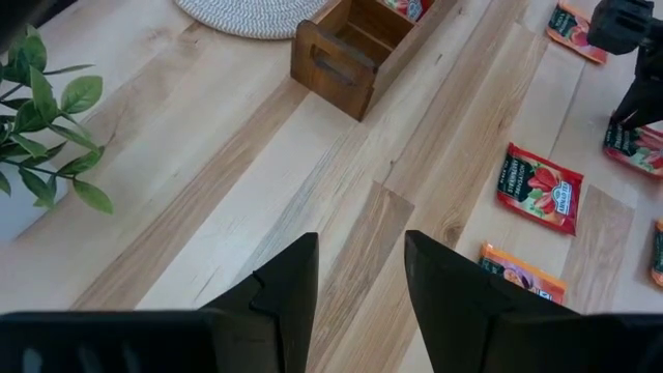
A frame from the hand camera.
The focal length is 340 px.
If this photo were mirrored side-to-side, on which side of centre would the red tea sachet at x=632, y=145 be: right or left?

left

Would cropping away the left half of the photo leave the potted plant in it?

no

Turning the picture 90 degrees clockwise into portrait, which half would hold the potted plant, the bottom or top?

top

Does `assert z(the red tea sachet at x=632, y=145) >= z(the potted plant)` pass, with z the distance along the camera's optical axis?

yes

